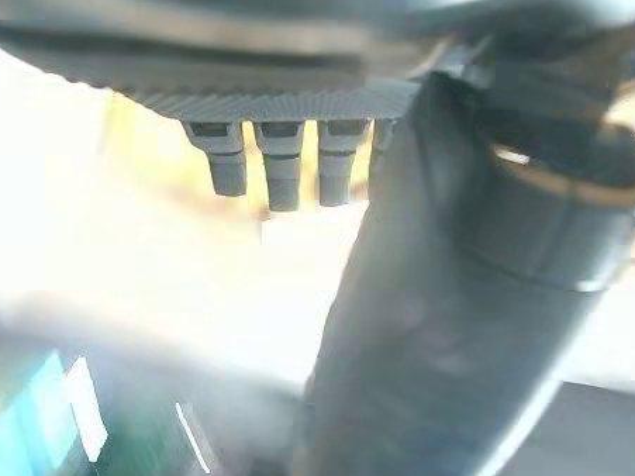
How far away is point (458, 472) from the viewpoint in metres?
0.065

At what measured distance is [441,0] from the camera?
0.149ft

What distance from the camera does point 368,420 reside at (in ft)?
0.220

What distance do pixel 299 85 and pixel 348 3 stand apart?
1.7 centimetres

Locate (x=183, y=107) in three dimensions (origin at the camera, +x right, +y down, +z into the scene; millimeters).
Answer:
(-23, -22, 74)

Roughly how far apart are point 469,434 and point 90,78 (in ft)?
0.249

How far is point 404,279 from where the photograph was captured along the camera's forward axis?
56 mm

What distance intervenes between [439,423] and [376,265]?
25 mm

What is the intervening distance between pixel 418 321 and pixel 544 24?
0.039 metres

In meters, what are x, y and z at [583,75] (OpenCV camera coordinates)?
(0.032, -0.019, 0.050)

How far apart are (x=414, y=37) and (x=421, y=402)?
0.049 meters

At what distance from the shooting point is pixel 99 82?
6.5cm

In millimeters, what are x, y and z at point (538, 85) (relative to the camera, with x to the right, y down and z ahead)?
(26, -18, 50)

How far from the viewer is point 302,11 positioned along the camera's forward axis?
0.161 ft

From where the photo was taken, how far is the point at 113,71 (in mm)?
61

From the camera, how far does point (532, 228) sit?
4.6cm

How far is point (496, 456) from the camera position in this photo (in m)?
0.063
